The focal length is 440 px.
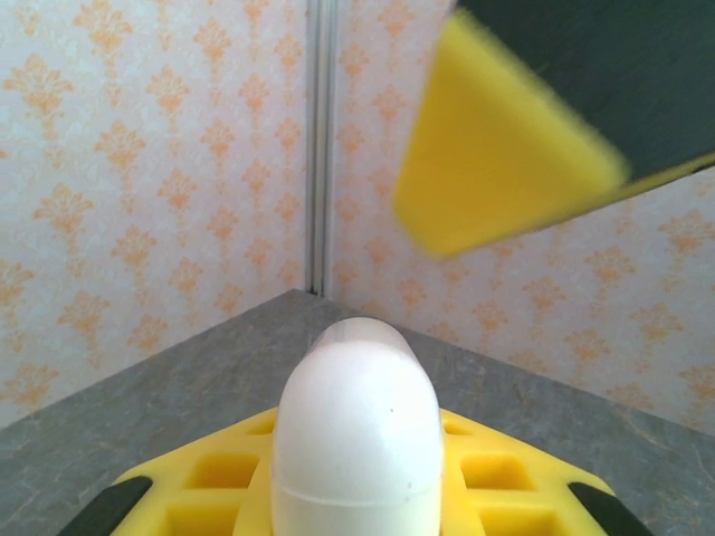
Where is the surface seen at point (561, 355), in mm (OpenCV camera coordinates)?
(312, 129, 652)

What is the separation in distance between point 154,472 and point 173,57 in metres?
0.58

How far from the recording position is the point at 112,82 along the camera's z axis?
0.48 metres

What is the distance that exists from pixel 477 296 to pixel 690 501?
356 millimetres

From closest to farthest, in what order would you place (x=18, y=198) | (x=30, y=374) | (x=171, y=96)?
(x=18, y=198) → (x=30, y=374) → (x=171, y=96)

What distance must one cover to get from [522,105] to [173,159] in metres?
0.58

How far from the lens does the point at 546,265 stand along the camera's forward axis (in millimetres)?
628

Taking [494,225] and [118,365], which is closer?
[494,225]

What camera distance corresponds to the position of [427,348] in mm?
662

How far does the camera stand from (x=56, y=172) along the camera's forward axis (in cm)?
45.7

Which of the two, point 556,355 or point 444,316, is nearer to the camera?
point 556,355

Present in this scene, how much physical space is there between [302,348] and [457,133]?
598 mm

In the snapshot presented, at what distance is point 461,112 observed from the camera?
67mm

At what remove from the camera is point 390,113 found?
27.39 inches

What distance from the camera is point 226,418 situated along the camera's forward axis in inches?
19.77

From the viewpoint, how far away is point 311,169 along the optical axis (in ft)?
2.57

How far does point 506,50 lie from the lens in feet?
0.20

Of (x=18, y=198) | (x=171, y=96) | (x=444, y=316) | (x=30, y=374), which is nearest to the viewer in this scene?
(x=18, y=198)

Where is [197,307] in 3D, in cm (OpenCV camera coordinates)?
(-23.3, 5.8, 65.9)

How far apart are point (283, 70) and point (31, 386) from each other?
546mm

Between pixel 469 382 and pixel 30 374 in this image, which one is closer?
pixel 30 374

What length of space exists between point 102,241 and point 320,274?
410 millimetres

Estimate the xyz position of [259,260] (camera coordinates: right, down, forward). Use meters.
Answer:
(-0.157, -0.014, 0.747)
